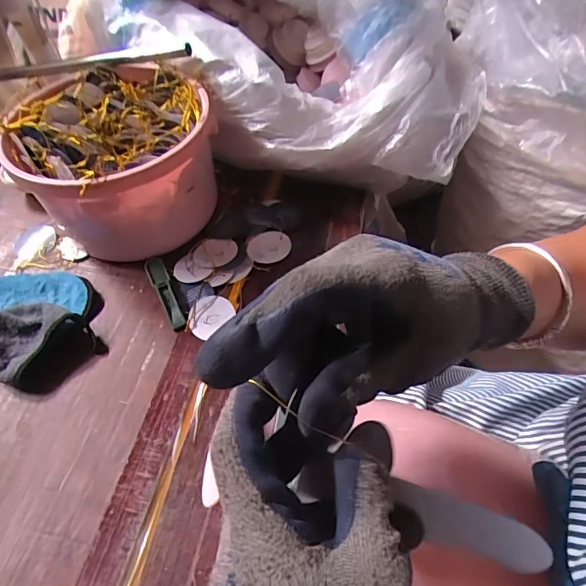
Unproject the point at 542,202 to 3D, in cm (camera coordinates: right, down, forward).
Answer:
(32.4, -11.8, 58.0)

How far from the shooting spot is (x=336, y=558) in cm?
16.6

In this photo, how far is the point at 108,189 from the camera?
42.7 cm

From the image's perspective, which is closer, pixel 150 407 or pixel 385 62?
pixel 150 407

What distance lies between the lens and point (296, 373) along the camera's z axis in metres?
0.207

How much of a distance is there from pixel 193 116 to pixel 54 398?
32.8 cm

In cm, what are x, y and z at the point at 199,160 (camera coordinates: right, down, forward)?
(-10.3, -14.6, 48.9)

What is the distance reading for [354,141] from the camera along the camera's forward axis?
1.691 ft

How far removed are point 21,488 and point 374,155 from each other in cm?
48.9

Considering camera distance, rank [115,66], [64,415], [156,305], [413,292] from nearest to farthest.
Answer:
[413,292] < [64,415] < [156,305] < [115,66]

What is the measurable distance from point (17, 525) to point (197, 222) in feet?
1.113

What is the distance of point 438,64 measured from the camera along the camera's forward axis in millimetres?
561

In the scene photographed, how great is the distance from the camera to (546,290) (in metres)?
0.269

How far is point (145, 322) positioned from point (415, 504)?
1.163ft

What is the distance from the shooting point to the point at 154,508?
1.219ft

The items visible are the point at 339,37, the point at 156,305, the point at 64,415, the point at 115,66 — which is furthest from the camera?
the point at 339,37

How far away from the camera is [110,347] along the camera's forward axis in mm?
466

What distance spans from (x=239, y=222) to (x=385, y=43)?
0.930ft

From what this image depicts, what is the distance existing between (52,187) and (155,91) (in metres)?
0.186

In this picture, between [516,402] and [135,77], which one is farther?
[135,77]

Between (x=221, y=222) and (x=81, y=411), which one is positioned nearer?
(x=81, y=411)

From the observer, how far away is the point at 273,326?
167 millimetres

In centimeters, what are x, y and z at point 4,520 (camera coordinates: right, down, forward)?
(-24.1, 19.0, 37.2)
